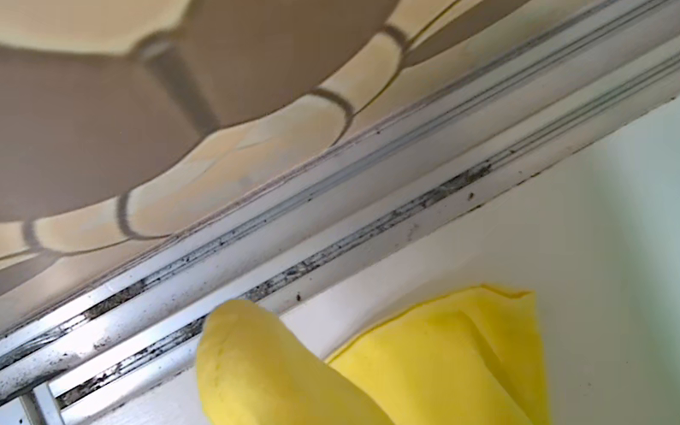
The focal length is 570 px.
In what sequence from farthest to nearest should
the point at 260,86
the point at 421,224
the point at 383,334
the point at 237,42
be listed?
the point at 421,224 → the point at 383,334 → the point at 260,86 → the point at 237,42

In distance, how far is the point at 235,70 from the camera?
6.91 inches

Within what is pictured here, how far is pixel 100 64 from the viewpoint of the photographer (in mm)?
128

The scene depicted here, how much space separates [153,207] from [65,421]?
156mm

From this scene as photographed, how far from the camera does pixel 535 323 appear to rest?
34.3 centimetres

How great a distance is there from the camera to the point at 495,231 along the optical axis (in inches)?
13.90

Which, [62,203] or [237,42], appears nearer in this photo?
[237,42]

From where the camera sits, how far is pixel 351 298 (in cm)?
34.4

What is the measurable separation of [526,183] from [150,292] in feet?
0.827

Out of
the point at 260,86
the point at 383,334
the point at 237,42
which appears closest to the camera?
the point at 237,42

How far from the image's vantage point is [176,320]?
0.354 meters

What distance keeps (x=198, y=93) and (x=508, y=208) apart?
0.232 m

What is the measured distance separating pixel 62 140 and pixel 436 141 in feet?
0.939

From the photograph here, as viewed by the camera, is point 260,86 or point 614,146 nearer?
point 260,86

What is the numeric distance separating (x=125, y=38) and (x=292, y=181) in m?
0.272

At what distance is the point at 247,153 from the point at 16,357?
0.231 meters

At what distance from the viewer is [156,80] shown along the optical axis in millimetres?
151

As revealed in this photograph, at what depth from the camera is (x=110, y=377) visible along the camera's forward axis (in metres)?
0.350

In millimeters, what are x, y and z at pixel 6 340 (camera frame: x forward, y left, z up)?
(374, 230, -83)

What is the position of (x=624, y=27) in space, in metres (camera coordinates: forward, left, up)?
(0.406, -0.189, 0.116)

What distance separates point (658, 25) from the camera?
40.5 cm

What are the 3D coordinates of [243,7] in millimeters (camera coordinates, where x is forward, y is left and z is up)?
(140, 24, 47)
